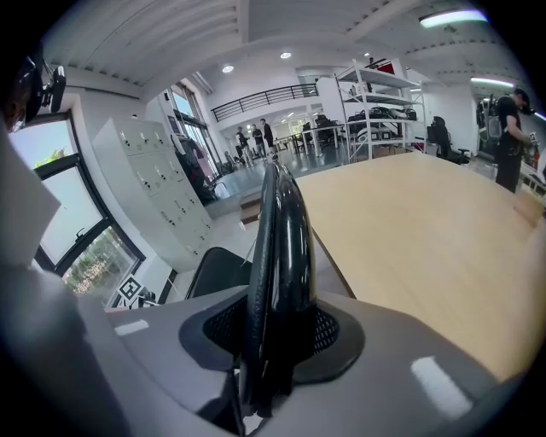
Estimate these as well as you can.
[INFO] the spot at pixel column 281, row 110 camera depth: 5.2 meters
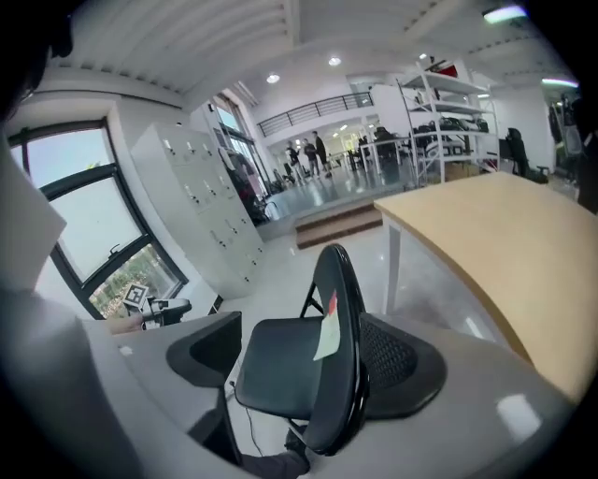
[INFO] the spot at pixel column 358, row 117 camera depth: 4.9 meters
